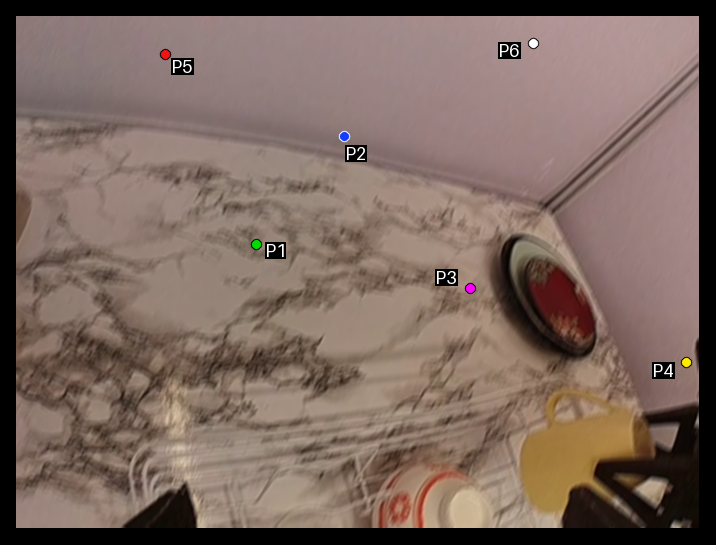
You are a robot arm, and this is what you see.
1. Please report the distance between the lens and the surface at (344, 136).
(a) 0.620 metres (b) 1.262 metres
(a) 0.620 metres
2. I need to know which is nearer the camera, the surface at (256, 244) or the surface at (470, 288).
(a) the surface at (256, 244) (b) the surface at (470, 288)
(a) the surface at (256, 244)
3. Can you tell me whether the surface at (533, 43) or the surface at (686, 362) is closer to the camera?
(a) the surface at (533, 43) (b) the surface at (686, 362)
(a) the surface at (533, 43)
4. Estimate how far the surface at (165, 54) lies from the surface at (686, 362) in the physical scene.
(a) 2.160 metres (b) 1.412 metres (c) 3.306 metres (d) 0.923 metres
(d) 0.923 metres
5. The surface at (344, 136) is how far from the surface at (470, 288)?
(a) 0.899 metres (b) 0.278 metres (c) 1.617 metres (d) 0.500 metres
(b) 0.278 metres
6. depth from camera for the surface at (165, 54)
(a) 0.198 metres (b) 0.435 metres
(b) 0.435 metres
